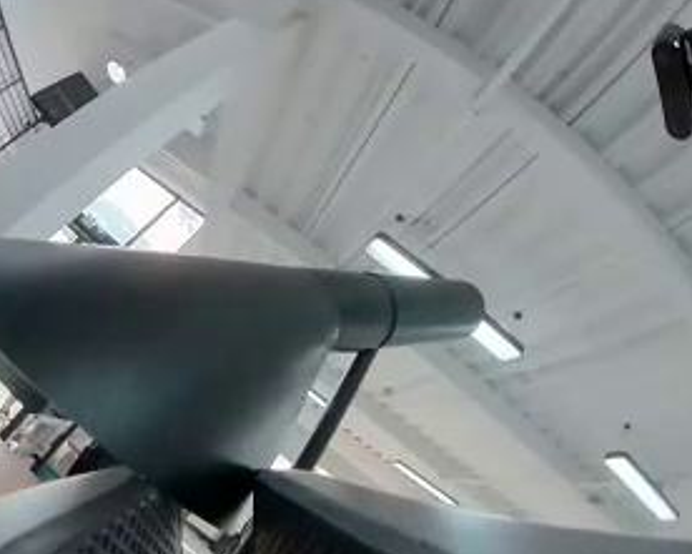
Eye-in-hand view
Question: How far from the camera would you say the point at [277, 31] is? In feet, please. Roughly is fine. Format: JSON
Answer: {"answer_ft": 6}

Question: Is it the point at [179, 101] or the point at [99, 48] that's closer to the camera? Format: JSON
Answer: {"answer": "point at [179, 101]"}

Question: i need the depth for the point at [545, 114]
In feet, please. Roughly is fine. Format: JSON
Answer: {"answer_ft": 5}

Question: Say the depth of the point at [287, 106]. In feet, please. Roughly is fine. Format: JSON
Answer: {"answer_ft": 8}

